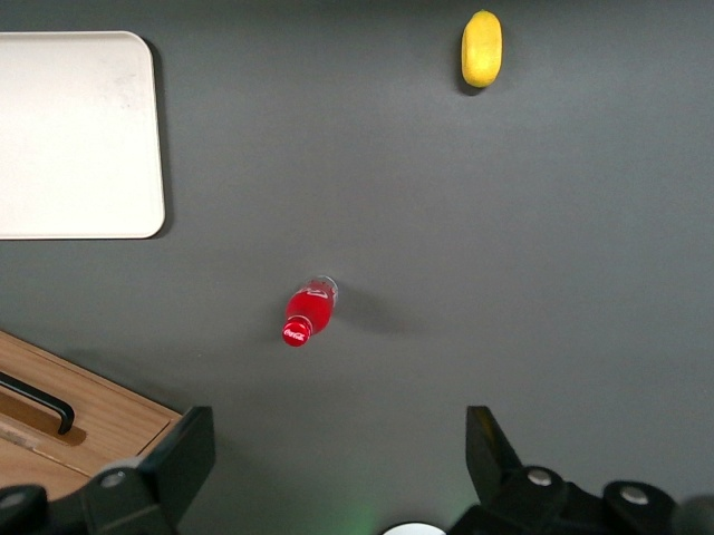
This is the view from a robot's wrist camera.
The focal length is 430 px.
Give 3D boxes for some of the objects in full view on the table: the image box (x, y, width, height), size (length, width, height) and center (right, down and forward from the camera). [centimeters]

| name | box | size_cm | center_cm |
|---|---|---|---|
| red coca-cola bottle | [282, 275, 56, 72] | [5.0, 3.9, 18.1] | [-5.3, 4.4, 53.0] |

